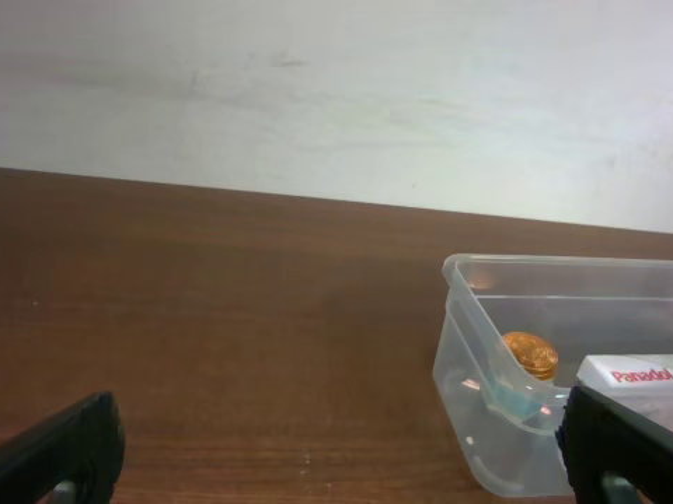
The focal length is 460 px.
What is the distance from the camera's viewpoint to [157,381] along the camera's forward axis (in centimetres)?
32.0

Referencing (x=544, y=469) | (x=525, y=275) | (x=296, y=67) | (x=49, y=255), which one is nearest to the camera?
(x=544, y=469)

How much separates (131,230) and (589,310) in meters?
0.454

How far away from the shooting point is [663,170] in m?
0.637

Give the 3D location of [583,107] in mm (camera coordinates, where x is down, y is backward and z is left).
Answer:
(-192, -591, -327)

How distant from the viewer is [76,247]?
457 mm

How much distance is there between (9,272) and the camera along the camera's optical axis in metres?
0.409

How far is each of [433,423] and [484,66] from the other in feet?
1.465

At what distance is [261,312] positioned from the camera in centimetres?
40.1

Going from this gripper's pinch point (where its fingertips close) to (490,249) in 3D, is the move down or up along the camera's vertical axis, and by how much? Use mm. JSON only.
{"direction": "up", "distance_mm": 37}

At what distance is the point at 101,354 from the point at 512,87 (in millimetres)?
547

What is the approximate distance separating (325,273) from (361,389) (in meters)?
0.156

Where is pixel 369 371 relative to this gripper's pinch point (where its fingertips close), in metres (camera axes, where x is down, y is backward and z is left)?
(0.059, -0.259, -0.025)

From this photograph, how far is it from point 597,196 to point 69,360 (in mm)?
678

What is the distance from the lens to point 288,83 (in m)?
0.565

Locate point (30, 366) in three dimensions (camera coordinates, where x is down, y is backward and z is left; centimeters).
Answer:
(8.0, -32.0, 21.4)

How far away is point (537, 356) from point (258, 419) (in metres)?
0.194

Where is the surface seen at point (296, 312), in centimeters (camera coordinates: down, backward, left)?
(5.4, -40.7, 3.5)

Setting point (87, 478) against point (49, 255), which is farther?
point (49, 255)

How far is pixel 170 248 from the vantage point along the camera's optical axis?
476 mm

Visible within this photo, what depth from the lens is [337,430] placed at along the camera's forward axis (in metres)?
0.302

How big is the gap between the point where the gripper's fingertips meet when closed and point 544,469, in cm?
22.9

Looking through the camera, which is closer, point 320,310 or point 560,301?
point 560,301

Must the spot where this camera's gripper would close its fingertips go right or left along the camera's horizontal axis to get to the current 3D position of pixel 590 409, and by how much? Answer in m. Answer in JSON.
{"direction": "right", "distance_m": 0.047}

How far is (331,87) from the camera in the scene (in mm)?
570

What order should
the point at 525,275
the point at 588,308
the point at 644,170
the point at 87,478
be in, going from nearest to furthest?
the point at 87,478 → the point at 525,275 → the point at 588,308 → the point at 644,170

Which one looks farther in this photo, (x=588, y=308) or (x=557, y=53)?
(x=557, y=53)
